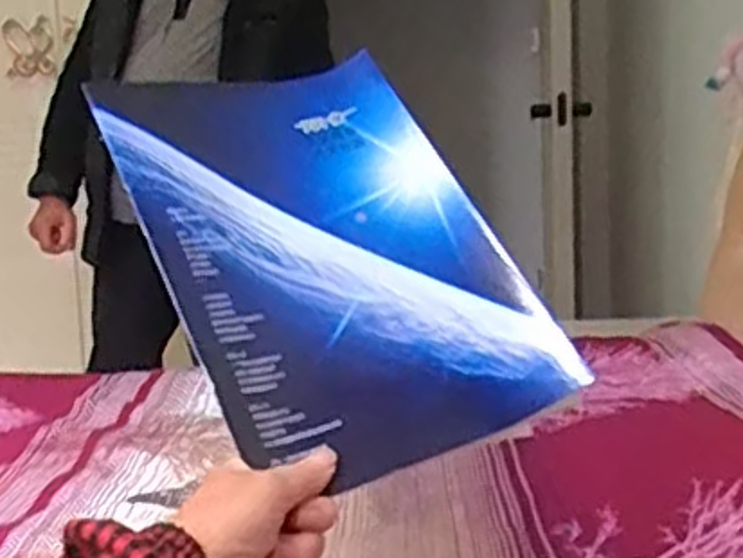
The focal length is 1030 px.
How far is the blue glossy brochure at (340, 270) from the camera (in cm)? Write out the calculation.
Edges: (159, 83), (343, 493)
Physical span ≈ 26.9 cm
Span in the image = √((343 − 159)² + (493 − 83)²) = 449 px
Depth = focal length × physical span ÷ span in the image = 1030 × 26.9 ÷ 449 = 61.7 cm
